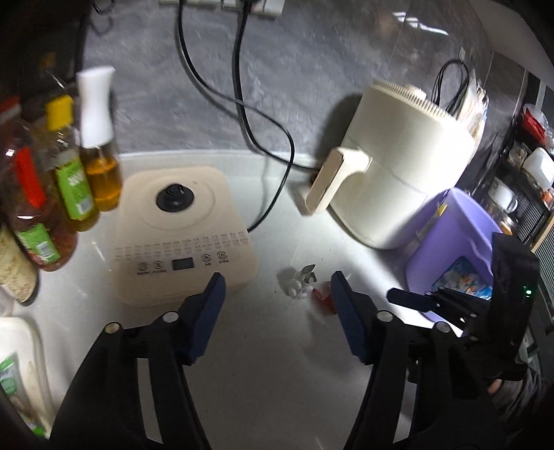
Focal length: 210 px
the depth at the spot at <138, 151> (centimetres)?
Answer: 28.7
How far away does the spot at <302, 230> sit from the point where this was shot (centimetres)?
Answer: 33.6
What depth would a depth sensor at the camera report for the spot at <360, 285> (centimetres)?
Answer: 28.3
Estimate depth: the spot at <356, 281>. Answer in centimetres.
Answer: 28.6
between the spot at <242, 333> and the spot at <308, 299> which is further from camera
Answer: spot at <308, 299>
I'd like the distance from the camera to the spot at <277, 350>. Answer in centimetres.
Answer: 19.2
